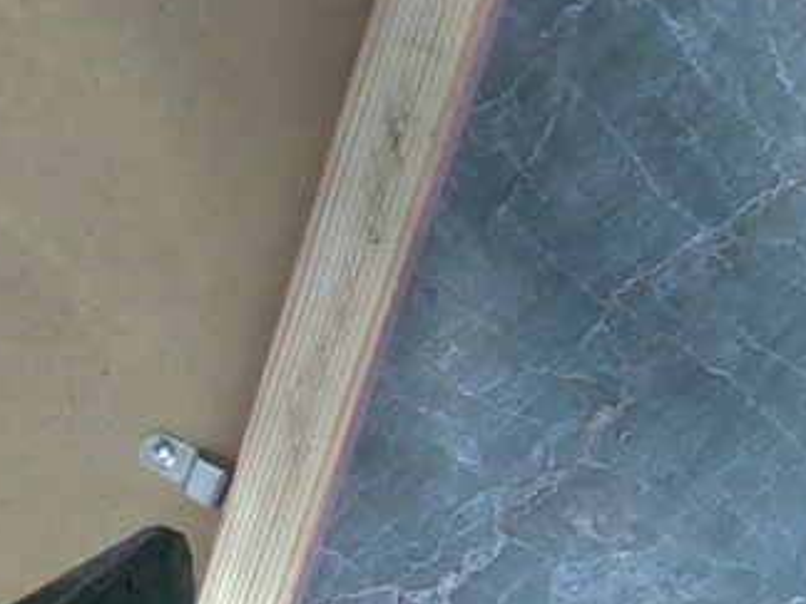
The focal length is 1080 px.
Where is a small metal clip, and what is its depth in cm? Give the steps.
Position in the image: (182, 468)
Edge pixels: (145, 440), (226, 494)
Apparent size = sqrt((226 - 145)^2 + (494 - 440)^2) = 97 px
Real size: about 1.7 cm
Depth = focal length * real size / apparent size = 1080 * 1.7 / 97 = 18.9 cm
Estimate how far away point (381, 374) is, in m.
0.185
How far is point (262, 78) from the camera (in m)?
0.166
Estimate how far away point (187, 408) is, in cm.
18.2
